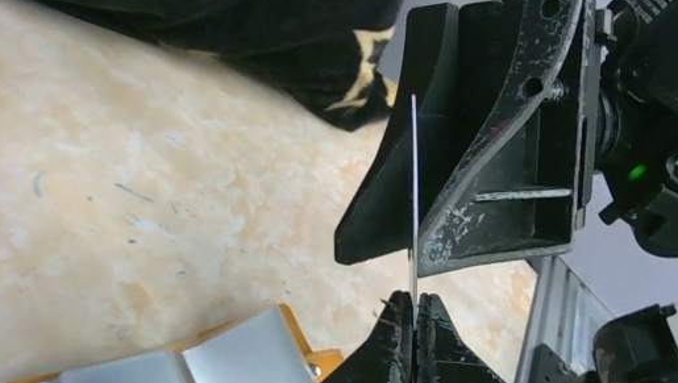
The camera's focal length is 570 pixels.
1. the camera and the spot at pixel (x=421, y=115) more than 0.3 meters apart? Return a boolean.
False
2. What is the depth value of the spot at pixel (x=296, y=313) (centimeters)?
40.4 centimeters
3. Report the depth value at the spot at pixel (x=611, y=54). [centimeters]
27.1 centimeters
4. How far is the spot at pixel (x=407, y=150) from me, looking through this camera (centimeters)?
21.9 centimeters
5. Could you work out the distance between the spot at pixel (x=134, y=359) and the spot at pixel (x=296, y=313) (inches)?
5.0 inches
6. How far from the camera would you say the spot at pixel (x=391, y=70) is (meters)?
0.727 meters
